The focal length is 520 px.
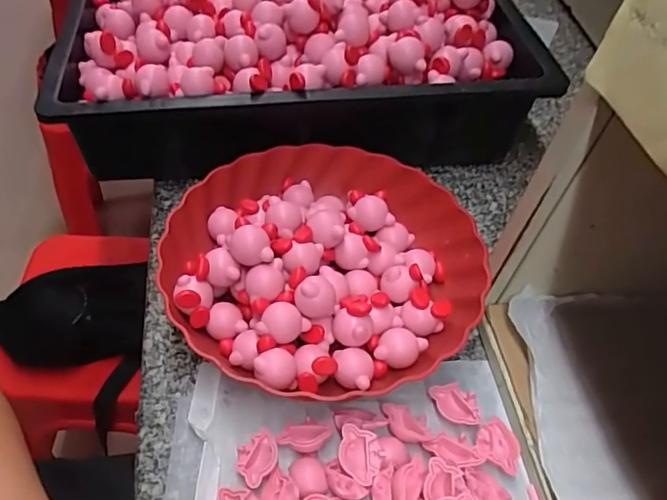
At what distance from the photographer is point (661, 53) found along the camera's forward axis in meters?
0.241

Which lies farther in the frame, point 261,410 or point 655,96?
point 261,410

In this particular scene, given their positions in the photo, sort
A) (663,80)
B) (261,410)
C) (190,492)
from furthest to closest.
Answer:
(261,410), (190,492), (663,80)

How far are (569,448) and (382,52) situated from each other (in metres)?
0.359

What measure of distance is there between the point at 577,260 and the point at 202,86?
32.6 cm

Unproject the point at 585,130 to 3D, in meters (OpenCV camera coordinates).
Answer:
(0.127, -0.059, 0.294)

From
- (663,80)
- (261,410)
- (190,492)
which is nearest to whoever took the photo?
(663,80)

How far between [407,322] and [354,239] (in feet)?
0.248

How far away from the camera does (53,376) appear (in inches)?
24.48

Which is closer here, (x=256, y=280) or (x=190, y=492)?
(x=190, y=492)

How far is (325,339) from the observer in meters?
0.374

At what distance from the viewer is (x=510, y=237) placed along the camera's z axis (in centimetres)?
36.1

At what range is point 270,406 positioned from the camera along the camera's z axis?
1.162 ft

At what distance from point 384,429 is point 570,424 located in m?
0.123

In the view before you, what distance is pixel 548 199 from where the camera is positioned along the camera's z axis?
0.330 m

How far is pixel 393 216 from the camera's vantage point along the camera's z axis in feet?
1.462

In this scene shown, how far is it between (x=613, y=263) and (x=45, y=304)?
2.046 ft

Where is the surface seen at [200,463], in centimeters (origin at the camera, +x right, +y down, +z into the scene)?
(-8.8, 14.1, 31.9)

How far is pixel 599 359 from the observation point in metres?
0.398

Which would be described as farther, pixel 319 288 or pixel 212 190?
pixel 212 190

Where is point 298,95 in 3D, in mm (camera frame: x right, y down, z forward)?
(-32, -126, 448)

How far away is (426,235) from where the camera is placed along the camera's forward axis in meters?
0.462

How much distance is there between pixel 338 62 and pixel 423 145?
0.380 ft
